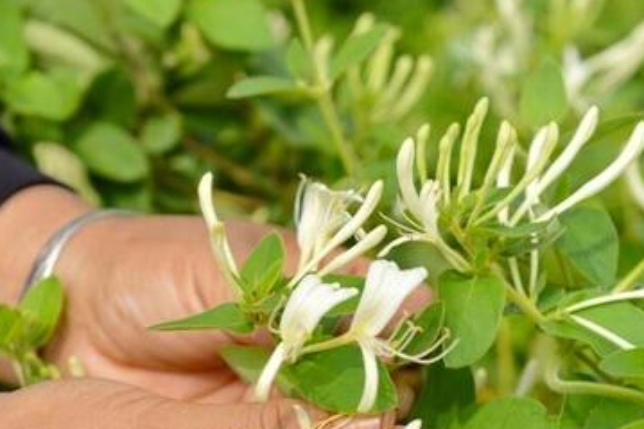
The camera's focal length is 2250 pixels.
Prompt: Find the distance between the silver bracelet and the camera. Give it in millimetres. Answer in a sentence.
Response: Seen from the camera, the silver bracelet lies at a depth of 672 mm.

